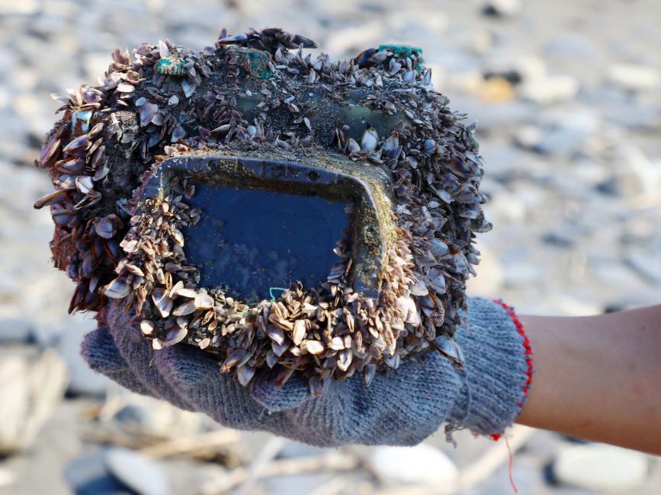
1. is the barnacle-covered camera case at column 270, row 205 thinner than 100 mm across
no
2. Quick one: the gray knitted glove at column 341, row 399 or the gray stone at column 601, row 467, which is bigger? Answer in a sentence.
Out of the gray knitted glove at column 341, row 399 and the gray stone at column 601, row 467, the one that is bigger in person is the gray knitted glove.
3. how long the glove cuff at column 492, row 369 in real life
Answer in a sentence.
The length of the glove cuff at column 492, row 369 is about 71 mm.
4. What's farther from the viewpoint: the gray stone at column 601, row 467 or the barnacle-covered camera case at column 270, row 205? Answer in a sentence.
As for the gray stone at column 601, row 467 and the barnacle-covered camera case at column 270, row 205, the farther away is the gray stone.
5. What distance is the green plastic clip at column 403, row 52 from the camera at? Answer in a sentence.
The camera sees the green plastic clip at column 403, row 52 at a depth of 587 mm.
